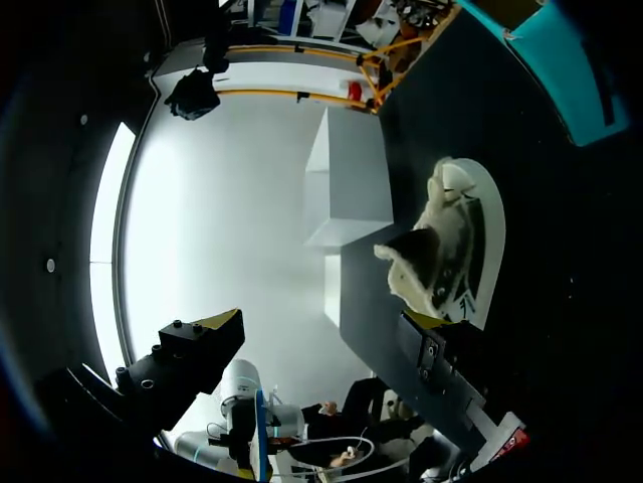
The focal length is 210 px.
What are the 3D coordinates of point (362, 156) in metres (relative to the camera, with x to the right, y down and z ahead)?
(0.091, -0.181, 0.439)

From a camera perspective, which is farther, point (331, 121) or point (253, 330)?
point (253, 330)

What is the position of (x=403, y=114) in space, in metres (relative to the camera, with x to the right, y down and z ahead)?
(0.175, -0.263, 0.370)

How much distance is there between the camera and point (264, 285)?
1.552m

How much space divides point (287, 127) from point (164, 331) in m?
1.973

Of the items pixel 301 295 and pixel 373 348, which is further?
pixel 301 295

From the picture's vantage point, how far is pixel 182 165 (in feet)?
4.895

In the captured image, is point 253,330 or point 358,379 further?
point 358,379

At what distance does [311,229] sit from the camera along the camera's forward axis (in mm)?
759

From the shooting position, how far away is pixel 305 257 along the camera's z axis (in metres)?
1.651

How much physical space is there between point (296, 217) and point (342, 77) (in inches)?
60.14

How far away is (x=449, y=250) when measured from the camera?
0.181 m

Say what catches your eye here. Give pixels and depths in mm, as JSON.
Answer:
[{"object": "insole", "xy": [479, 252], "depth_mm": 175}, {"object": "shoe", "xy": [438, 256], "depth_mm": 180}]

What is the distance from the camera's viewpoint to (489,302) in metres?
0.184

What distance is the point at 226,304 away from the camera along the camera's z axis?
1469mm

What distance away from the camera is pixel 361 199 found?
0.421 meters

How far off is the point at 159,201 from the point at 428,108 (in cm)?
194.9

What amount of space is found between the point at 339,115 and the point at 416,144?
0.210 m
